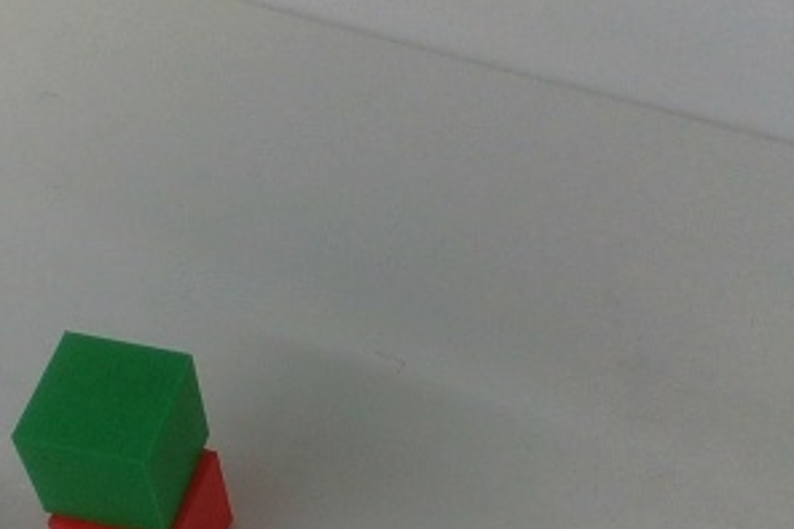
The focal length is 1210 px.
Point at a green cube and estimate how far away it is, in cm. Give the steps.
Pixel: (111, 433)
Opposite edges: (25, 409), (199, 453)
Apparent size = sqrt((199 - 25)**2 + (453 - 409)**2) = 179 px
Real size ~ 6.5 cm
Depth = focal length * real size / apparent size = 1210 * 6.5 / 179 = 43.9 cm
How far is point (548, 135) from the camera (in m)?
0.631
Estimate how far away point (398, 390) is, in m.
0.540
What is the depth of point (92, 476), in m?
0.422
